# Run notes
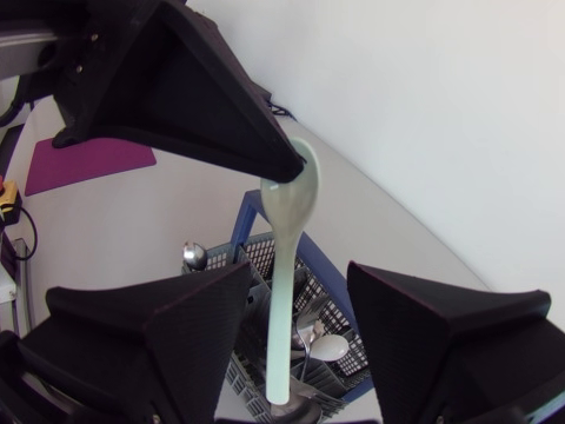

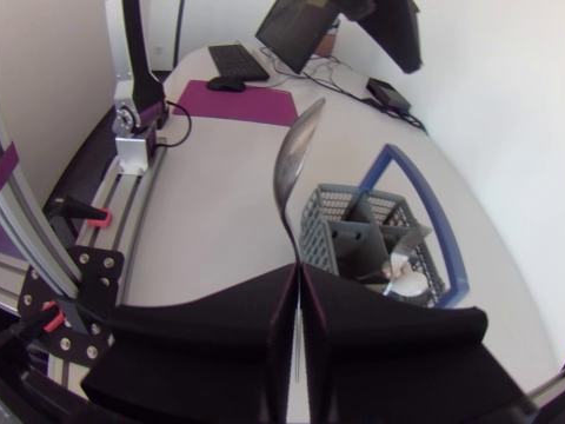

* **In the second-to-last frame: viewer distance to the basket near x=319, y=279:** 20 centimetres
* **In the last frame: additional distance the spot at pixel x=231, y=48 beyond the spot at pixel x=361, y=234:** 69 centimetres
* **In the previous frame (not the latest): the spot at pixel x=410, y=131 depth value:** 66 centimetres
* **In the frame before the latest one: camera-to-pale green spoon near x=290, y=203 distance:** 11 centimetres
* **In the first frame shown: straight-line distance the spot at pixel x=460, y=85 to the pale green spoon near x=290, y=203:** 67 centimetres
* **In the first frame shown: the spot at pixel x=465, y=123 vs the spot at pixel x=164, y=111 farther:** the spot at pixel x=465, y=123
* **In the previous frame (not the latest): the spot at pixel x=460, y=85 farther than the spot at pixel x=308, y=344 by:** 26 centimetres
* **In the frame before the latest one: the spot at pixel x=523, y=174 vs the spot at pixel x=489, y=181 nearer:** the spot at pixel x=523, y=174
